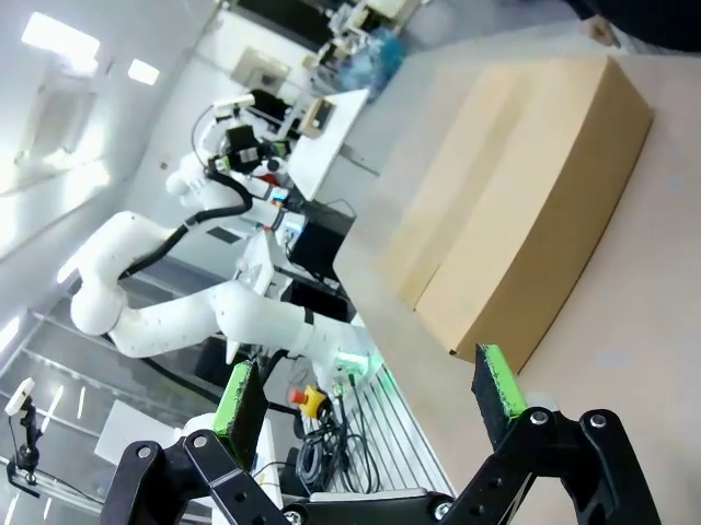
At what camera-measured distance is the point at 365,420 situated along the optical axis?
2.885ft

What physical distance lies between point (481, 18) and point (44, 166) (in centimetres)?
337.2

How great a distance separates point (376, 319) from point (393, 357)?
0.360 ft

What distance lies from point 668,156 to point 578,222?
0.14 metres

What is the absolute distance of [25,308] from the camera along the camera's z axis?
94.94 inches

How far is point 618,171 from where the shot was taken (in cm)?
34.6

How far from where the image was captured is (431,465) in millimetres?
657

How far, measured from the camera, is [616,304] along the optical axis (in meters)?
0.33

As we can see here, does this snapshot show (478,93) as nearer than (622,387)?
No

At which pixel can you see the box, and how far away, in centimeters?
[526, 219], 34.9 centimeters

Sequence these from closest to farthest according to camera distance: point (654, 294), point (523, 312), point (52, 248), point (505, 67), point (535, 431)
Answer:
point (535, 431)
point (654, 294)
point (523, 312)
point (505, 67)
point (52, 248)

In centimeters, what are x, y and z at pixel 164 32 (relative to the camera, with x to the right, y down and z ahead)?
(-168.0, -216.0, 287.1)

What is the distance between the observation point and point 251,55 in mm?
4009

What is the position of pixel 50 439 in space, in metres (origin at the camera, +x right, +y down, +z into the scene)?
(-2.225, 1.244, 2.170)

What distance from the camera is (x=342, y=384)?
0.92 m

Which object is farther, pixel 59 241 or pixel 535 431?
pixel 59 241

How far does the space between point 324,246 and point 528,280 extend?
1.62 meters

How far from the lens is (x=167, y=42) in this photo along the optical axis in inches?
119.88
